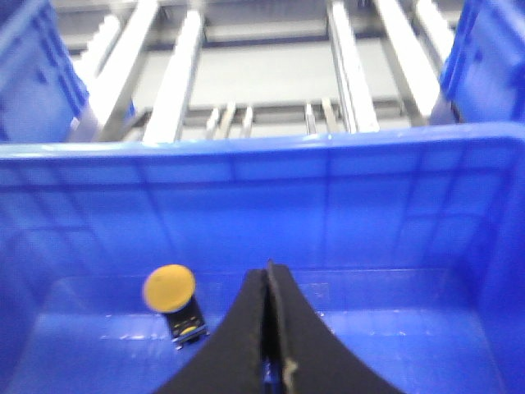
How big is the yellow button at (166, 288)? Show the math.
Real size ≈ 4.0 cm
Endpoints: (143, 288), (194, 288)
Size in the image = 194 − 143 = 51 px
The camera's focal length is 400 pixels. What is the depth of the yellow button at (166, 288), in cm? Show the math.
Distance = focal length × real size / size in the image = 400 × 4.0 / 51 = 31.4 cm
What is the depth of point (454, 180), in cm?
30.6
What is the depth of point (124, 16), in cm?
90.5
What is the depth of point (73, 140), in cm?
53.6
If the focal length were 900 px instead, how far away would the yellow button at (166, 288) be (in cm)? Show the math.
Distance = focal length × real size / size in the image = 900 × 4.0 / 51 = 70.6 cm
